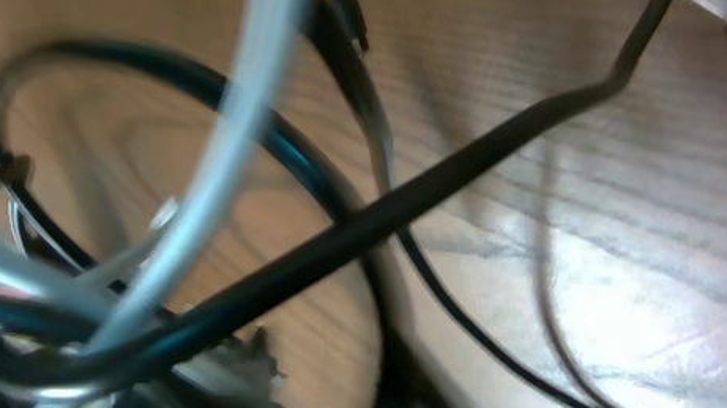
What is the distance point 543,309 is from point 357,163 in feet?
0.291

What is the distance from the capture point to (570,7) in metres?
0.148

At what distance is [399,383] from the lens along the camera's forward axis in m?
0.075

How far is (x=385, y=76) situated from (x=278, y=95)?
0.061 meters

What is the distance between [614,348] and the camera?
0.169 meters

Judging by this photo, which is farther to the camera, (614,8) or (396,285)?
(396,285)

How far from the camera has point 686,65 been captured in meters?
0.136

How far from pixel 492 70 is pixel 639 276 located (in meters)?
0.076

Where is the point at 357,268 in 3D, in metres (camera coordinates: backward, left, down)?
(-0.230, 0.003, 0.029)

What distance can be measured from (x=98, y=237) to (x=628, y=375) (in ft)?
1.302

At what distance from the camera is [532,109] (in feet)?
0.524

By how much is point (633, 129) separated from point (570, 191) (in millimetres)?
25

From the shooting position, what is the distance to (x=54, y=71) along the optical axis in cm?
38.5

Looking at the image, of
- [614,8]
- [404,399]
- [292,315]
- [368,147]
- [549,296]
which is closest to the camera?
[404,399]

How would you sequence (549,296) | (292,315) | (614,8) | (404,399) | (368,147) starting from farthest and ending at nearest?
(292,315)
(368,147)
(549,296)
(614,8)
(404,399)

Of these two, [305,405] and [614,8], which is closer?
[614,8]

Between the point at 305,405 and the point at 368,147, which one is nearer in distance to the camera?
the point at 368,147

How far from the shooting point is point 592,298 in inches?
6.65

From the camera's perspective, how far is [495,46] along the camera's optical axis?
0.164m

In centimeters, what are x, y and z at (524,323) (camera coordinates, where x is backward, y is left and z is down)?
(-18.6, -5.6, 4.2)

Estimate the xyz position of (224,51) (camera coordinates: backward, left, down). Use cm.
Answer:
(-24.5, 6.9, -7.6)

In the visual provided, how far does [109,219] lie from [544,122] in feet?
1.153

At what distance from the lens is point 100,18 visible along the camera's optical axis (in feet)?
1.031
